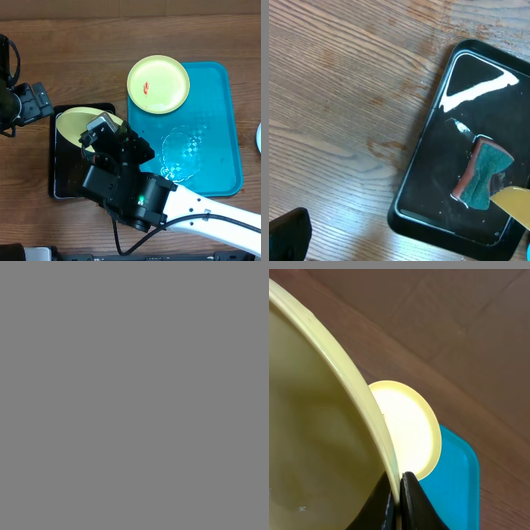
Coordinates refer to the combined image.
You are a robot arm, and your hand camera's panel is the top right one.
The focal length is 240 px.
Question for the scene: gripper goes 16 cm ahead in its facing direction — is the wet black tray located at (412, 197) still beyond it? Write 1 for yes and 0 for no. 1
Would lining up on the wet black tray located at (412, 197) mean heading right? Write 1 for yes and 0 for no. 0
